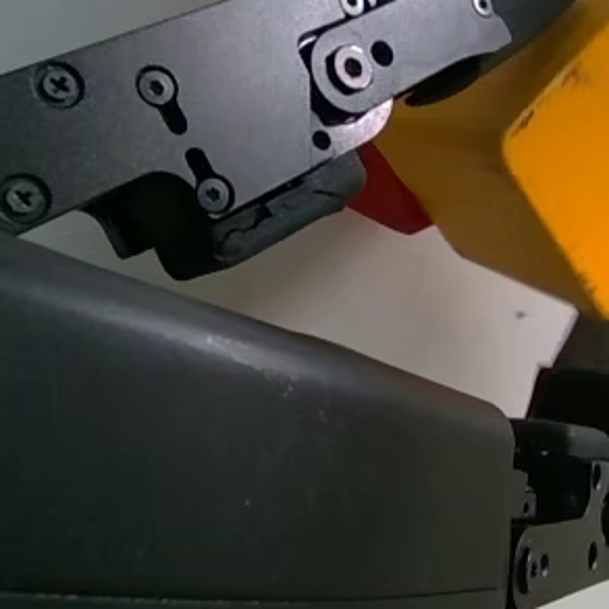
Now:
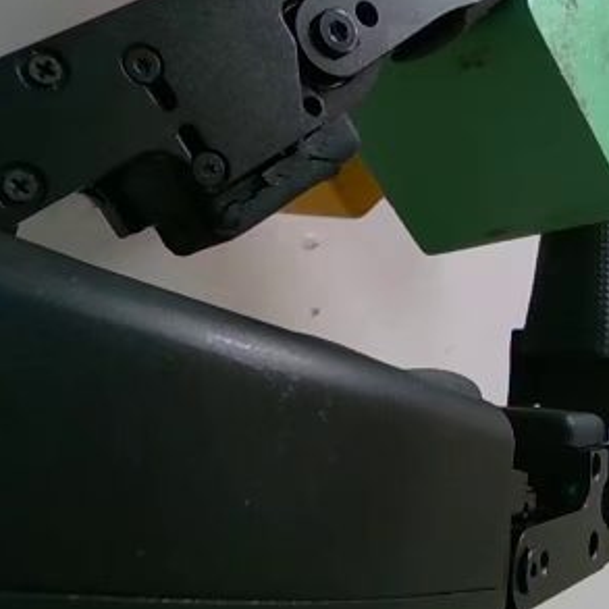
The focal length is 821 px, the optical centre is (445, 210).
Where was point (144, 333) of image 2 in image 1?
on the gripper
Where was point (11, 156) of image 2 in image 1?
on the gripper
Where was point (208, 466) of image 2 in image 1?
on the gripper
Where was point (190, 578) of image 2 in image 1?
on the gripper
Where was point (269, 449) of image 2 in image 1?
on the gripper
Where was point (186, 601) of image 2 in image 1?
on the gripper
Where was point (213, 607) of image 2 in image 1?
on the gripper
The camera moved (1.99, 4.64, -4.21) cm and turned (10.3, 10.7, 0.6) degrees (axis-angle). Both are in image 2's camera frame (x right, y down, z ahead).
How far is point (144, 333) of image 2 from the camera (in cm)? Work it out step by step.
In image 1: it moves with the camera, so can't triangulate
Depth by eye ≈ 6.1 cm
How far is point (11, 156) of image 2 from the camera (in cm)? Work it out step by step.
In image 1: it moves with the camera, so can't triangulate
Depth by eye ≈ 7.1 cm
